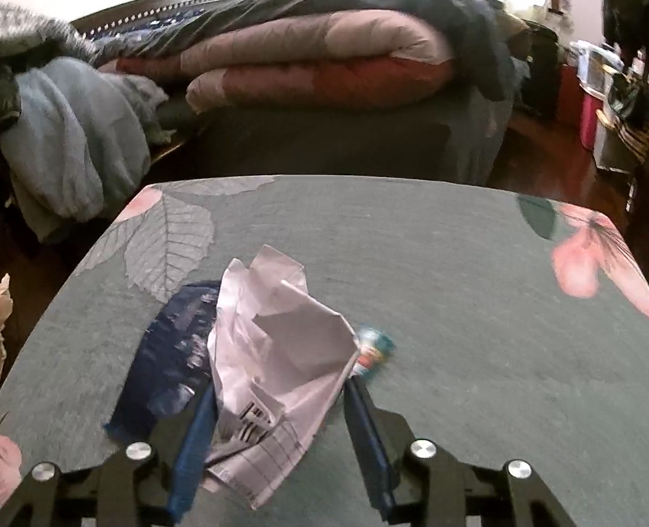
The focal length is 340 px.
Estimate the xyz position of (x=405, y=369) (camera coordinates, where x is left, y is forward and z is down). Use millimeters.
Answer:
(-47, 179, 59)

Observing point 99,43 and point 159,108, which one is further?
point 99,43

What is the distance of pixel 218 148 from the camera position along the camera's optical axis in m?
0.710

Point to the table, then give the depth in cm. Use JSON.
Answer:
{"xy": [446, 266], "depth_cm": 23.7}

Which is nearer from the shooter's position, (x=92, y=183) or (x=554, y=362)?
(x=554, y=362)

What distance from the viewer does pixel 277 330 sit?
115mm

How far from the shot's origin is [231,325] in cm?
12.2

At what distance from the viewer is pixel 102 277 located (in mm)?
260

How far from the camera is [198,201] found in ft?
1.093

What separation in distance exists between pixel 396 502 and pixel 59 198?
0.608 m

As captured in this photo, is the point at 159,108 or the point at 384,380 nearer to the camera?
the point at 384,380

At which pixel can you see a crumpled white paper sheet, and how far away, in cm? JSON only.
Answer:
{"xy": [276, 359], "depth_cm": 11.1}

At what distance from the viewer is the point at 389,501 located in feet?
0.197

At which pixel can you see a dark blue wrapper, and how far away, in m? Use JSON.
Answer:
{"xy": [172, 359], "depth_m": 0.169}

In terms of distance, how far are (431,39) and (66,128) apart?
0.585m

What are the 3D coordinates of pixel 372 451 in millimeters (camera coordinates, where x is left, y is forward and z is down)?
(-14, 78, 49)

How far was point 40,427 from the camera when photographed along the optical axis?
150mm

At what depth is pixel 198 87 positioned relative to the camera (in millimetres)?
617

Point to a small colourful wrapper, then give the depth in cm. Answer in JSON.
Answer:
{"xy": [372, 350], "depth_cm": 17.8}

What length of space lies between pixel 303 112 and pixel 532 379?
52.4 cm

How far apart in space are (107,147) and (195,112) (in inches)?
9.40
